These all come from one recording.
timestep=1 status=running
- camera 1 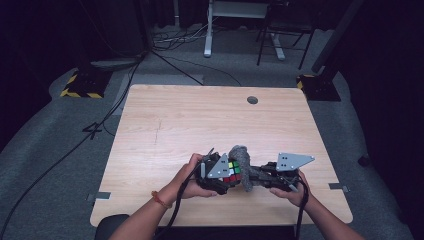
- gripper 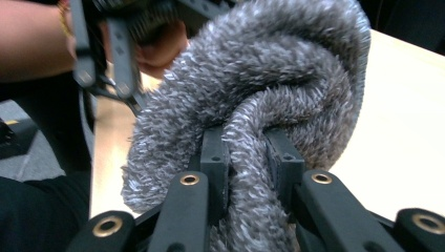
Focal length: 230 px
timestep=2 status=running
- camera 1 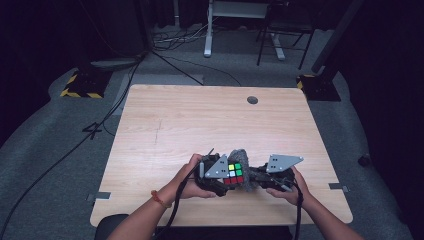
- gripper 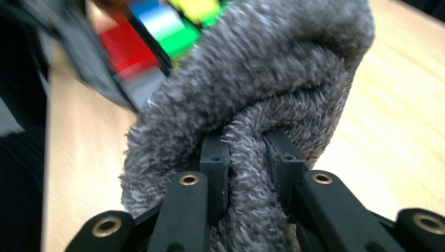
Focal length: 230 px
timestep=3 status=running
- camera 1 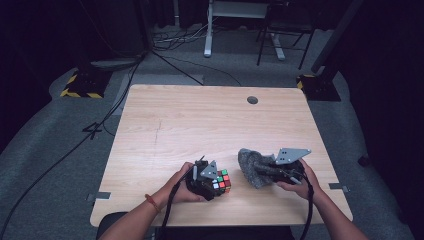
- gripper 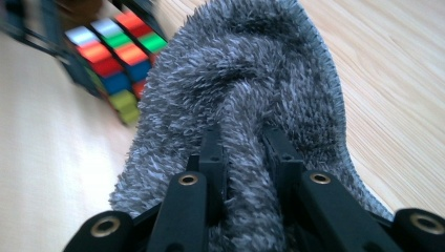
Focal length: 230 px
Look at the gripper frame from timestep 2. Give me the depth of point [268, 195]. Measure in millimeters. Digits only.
75
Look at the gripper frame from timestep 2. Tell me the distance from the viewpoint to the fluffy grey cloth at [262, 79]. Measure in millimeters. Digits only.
80
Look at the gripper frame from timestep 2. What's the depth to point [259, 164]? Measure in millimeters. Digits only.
81
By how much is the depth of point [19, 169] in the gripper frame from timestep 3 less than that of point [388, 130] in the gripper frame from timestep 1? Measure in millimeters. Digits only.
109
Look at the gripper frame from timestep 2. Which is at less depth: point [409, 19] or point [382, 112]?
point [382, 112]
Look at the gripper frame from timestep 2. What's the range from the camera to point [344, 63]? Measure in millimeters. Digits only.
89
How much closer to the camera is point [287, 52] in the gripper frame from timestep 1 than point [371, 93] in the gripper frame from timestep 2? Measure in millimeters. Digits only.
189
